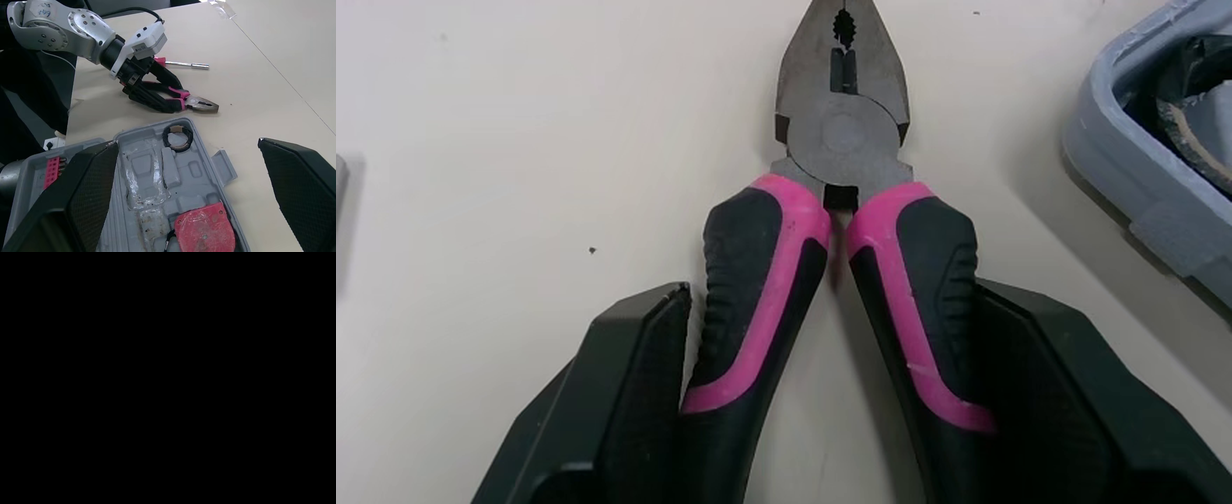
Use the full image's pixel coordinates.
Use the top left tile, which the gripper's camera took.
Q1. Given 110 centimeters, is the spot at pixel 228,29 nearer the camera than that? (Y/N)
A1. Y

Q2. is the spot at pixel 250,61 nearer to camera compared to the spot at pixel 177,104
(Y/N)
A2. N

Q3. is the black tape roll seen at 177,137 more distant from the lens than the spot at pixel 277,163
(Y/N)
A3. Y

